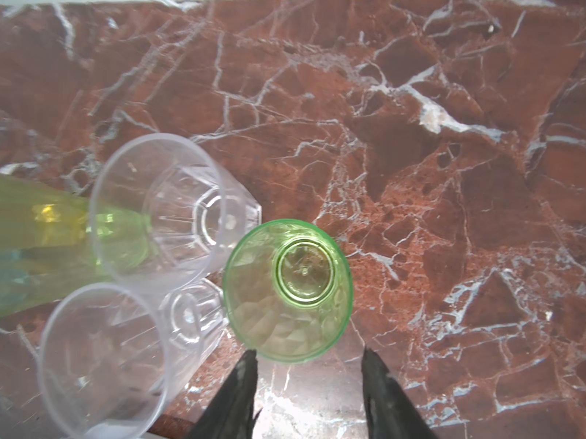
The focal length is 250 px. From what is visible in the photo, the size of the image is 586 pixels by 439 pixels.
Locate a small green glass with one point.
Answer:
[287, 293]

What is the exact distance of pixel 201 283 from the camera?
228 mm

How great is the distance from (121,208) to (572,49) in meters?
0.343

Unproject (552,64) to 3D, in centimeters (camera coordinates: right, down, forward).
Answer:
(20.3, -11.4, 18.4)

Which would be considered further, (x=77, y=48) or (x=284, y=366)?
(x=77, y=48)

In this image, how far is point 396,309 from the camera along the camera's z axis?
19.7 centimetres

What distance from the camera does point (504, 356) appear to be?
0.588 ft

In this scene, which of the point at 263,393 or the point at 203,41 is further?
the point at 203,41

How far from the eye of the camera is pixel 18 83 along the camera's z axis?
28.8 cm

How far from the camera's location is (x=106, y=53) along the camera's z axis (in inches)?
10.54

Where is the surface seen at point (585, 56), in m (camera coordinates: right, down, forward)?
(0.225, -0.118, 0.179)

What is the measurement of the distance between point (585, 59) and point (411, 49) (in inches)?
5.03

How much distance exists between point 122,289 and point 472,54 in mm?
296

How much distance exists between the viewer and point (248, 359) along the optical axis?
8.7cm

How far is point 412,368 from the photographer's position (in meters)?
0.192

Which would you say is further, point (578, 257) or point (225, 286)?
point (578, 257)

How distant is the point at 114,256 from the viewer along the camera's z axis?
150 mm

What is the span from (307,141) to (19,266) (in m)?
0.198
